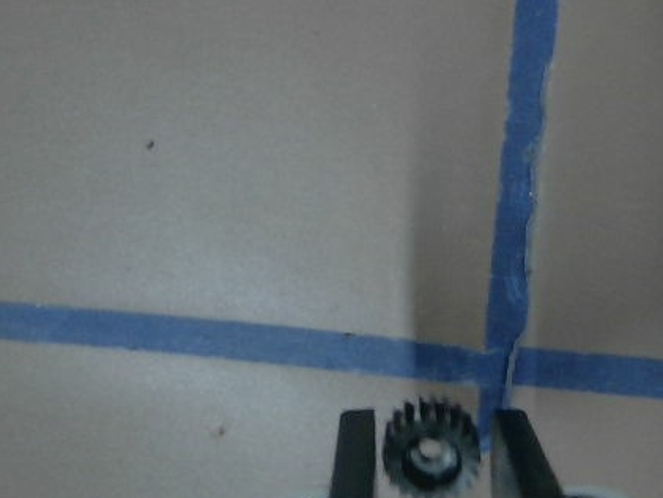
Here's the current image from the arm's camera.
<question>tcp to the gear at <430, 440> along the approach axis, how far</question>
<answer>0.8 cm</answer>
